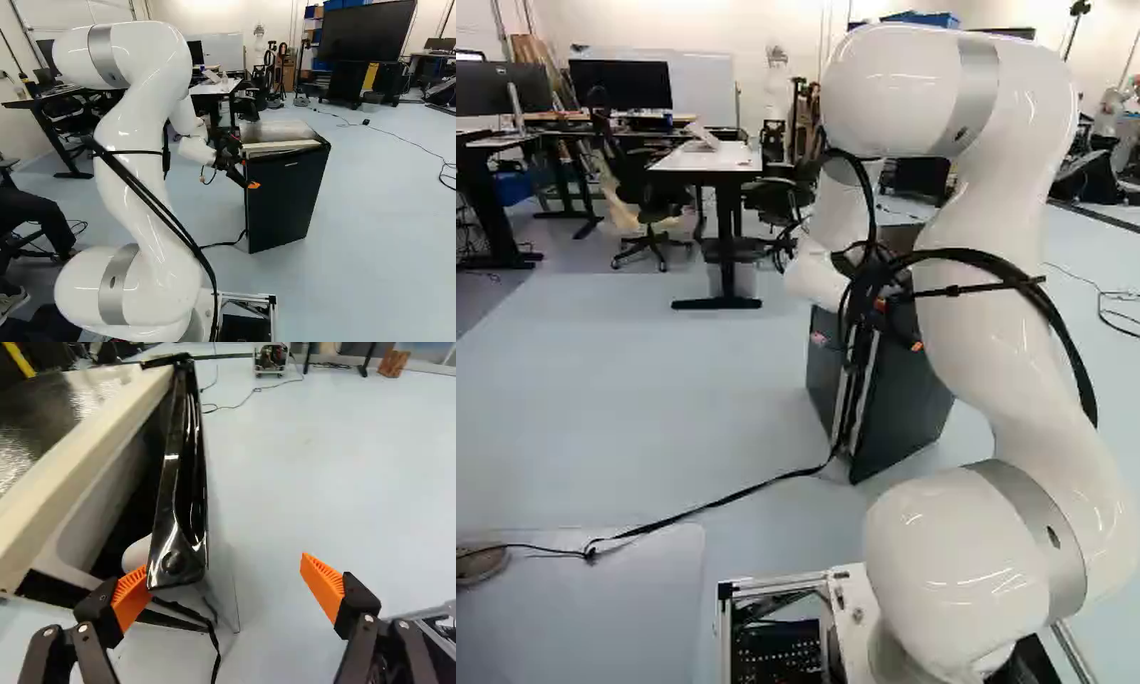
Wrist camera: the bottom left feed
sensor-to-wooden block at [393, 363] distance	231 cm
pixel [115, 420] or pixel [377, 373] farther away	pixel [377, 373]
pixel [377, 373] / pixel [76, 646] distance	410 cm
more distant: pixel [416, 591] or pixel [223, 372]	pixel [223, 372]
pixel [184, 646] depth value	70 cm
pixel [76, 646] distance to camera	9 cm
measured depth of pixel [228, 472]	134 cm
